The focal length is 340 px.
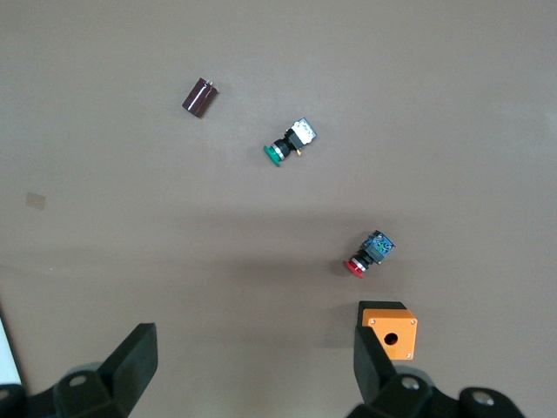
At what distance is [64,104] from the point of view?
52.1 cm

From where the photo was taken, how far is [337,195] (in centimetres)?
55.1

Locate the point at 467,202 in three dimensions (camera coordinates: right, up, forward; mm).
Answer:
(311, 13, 556)

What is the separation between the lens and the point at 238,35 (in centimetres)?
50.8

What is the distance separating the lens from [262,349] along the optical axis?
0.596m

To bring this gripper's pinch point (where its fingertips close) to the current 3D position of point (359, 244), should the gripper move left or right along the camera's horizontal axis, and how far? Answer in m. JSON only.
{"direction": "right", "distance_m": 0.144}

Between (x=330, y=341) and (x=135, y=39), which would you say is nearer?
(x=135, y=39)

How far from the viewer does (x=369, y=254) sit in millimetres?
541

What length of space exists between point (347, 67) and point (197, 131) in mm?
253

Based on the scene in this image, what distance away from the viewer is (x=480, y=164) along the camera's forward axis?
54.6 centimetres

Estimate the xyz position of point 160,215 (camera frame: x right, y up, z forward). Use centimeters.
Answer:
(-19.7, -0.8, 55.3)

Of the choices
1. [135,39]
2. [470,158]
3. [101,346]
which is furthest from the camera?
[101,346]

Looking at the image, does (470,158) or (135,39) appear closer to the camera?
(135,39)

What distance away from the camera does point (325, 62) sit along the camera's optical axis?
0.516m

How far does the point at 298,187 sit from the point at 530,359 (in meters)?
0.526

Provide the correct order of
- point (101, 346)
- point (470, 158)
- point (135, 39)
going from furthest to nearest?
point (101, 346) → point (470, 158) → point (135, 39)

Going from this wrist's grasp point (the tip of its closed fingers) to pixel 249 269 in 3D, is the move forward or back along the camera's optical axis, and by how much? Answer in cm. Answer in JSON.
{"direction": "forward", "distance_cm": 40.7}

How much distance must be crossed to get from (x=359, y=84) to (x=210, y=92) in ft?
0.757

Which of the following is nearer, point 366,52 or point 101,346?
point 366,52

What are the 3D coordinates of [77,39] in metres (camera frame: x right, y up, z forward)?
(-0.308, 0.259, 0.506)

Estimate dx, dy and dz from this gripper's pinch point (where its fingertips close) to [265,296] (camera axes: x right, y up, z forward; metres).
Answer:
(-0.016, -0.088, 0.415)

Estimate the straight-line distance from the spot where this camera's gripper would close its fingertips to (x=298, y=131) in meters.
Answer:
0.391

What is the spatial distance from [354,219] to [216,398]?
1.347 feet

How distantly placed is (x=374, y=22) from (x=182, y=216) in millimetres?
427

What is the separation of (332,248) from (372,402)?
0.472 metres

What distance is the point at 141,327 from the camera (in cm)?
14.3

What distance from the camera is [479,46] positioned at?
1.692 feet
